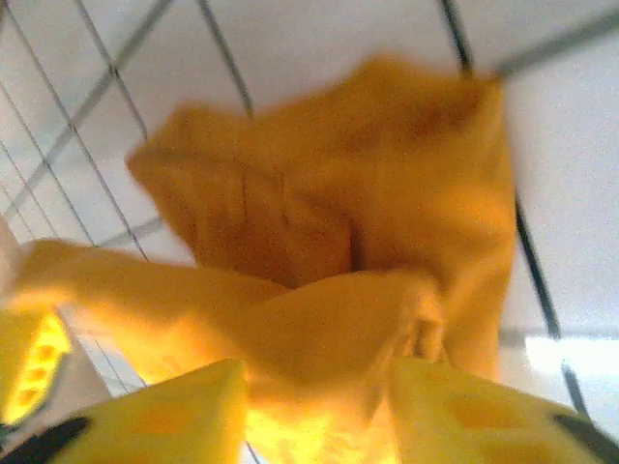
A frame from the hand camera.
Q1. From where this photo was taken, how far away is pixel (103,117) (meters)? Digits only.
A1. 0.278

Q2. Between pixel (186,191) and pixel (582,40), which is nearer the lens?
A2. pixel (582,40)

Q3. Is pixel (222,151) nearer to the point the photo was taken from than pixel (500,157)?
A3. No

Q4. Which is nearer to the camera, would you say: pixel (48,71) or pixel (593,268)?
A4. pixel (593,268)

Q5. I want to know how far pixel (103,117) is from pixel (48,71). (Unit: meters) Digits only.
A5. 0.071

